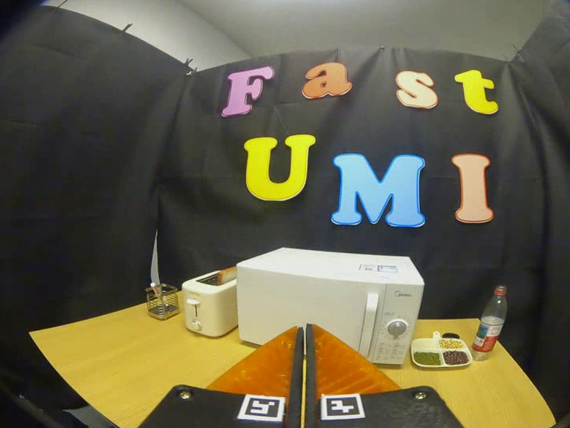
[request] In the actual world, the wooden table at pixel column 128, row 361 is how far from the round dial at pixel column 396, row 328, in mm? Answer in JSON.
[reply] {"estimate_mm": 597}
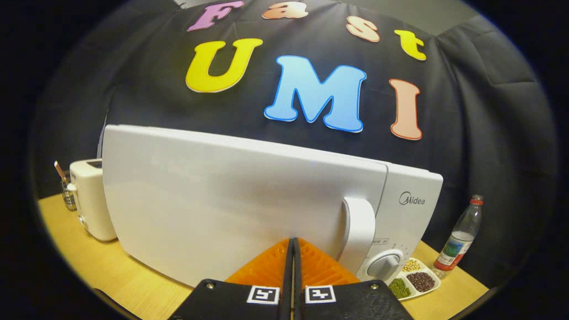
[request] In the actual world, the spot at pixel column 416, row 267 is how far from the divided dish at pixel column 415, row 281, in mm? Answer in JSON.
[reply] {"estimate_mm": 53}
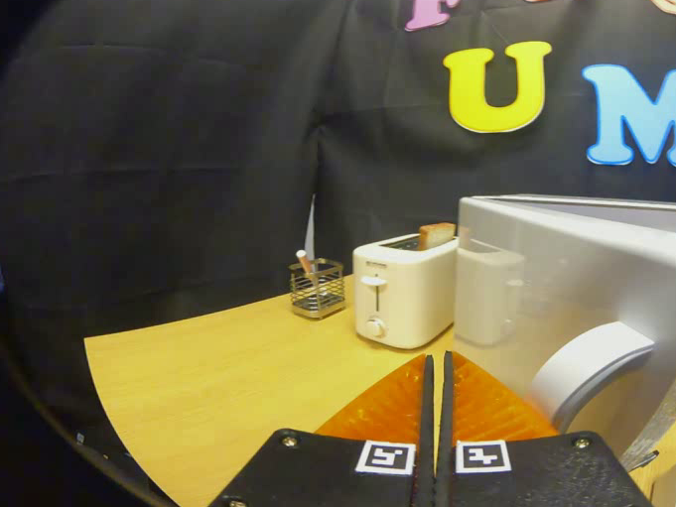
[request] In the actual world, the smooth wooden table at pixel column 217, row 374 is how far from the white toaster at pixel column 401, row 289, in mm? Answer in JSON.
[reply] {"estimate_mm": 299}
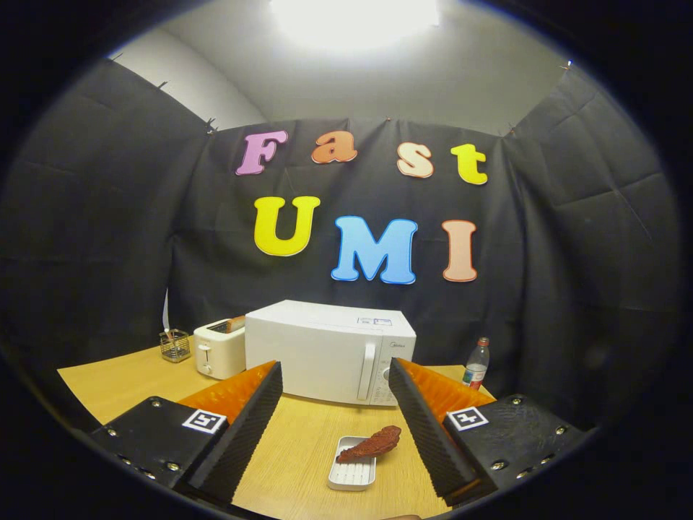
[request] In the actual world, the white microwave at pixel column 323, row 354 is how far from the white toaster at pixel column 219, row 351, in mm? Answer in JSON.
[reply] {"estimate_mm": 289}
